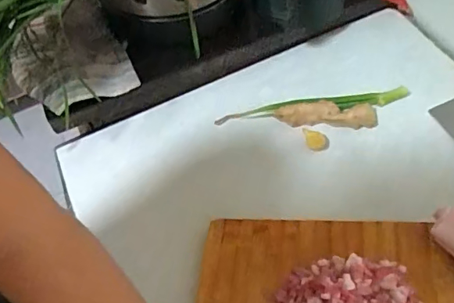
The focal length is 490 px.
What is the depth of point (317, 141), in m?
0.675
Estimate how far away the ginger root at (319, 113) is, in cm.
69.2
